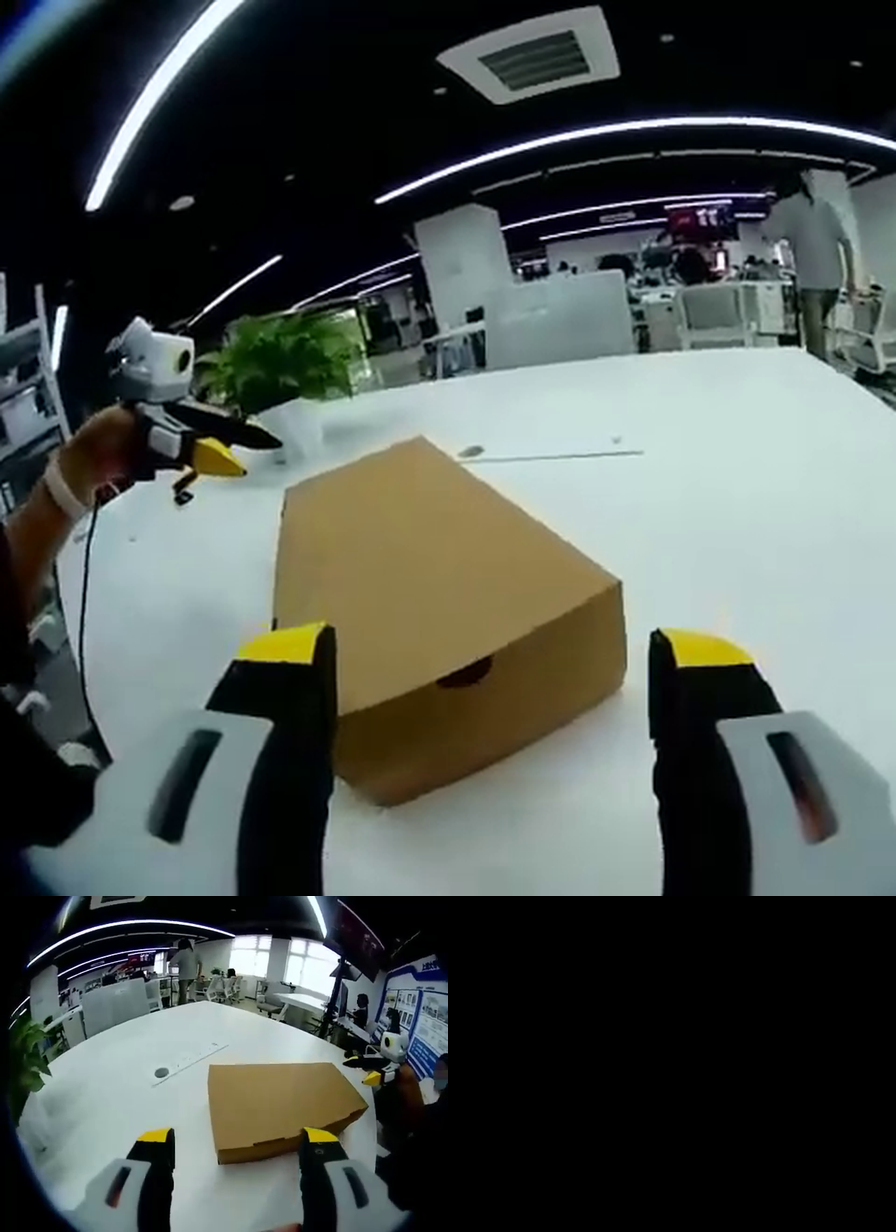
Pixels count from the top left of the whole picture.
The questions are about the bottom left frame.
Depth order question: does pixel column 125, row 1031 come after the brown cardboard shoe box near column 280, row 1102 going away from the camera?
A: Yes
B: No

A: Yes

Depth order question: does pixel column 349, row 1130 come after pixel column 314, row 1004 going away from the camera?
A: Yes
B: No

B: No

Depth order question: does the round grey cap near column 162, row 1073 come after pixel column 173, row 1144 going away from the camera?
A: No
B: Yes

B: Yes

Depth order question: does the long pale strip near column 192, row 1064 come after pixel column 203, row 1010 going away from the camera?
A: Yes
B: No

B: No

Depth order question: does pixel column 247, row 1023 come after pixel column 260, row 947 going away from the camera?
A: No
B: Yes

A: No

Work out how far the brown cardboard shoe box near column 280, row 1102 is from the long pale strip near column 192, row 1064.
A: 19.1 cm
B: 42.1 cm
C: 28.4 cm

C: 28.4 cm

